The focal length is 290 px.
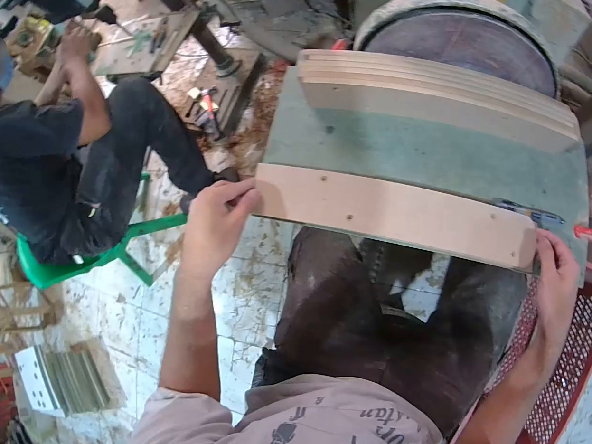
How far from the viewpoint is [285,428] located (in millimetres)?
232

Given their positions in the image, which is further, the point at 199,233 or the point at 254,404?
the point at 254,404

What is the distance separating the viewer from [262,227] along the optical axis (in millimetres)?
1017

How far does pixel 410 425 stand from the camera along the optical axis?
28.6 centimetres

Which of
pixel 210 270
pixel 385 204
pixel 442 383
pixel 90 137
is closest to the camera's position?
pixel 210 270

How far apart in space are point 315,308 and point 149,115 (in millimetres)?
580

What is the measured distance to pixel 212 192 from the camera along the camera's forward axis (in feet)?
1.013

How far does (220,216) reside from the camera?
30.3 cm

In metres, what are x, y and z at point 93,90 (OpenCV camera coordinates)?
(-0.472, -0.332, 0.526)

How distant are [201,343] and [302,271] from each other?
26.9 cm

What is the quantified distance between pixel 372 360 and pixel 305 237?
299mm

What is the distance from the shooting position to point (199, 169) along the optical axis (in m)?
0.920

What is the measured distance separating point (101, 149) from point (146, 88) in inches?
7.22

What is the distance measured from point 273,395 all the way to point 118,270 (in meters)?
1.063

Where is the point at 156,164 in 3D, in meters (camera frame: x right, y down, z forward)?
(-0.606, -0.264, 1.163)

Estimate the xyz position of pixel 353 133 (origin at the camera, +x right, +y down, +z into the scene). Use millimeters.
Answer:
(76, -116, 366)

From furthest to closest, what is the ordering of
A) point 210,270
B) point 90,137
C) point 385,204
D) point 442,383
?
point 90,137, point 442,383, point 385,204, point 210,270

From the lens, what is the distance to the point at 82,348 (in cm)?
110.7

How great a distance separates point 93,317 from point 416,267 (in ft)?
4.743

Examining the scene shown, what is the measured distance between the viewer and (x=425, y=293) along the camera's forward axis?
0.865 metres

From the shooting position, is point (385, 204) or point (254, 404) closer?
point (385, 204)

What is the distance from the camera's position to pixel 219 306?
1000 mm
